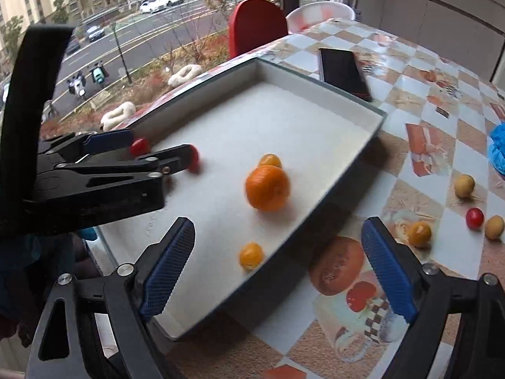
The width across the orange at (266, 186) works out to 3.5 centimetres.
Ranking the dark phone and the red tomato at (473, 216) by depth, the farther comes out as the dark phone.
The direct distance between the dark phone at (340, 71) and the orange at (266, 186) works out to 27.2 centimetres.
